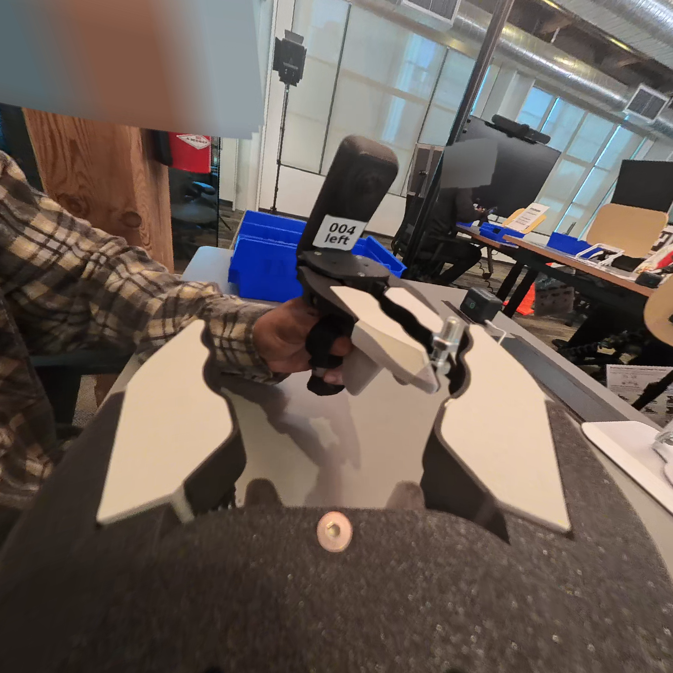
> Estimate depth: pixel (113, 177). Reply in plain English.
I'd say 0.56 m.
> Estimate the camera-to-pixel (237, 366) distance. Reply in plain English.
I'd say 0.27 m.
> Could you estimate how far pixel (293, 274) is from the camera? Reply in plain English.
Its depth is about 0.46 m.
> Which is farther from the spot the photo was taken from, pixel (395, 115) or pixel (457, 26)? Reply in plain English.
Pixel (395, 115) is the farther one.
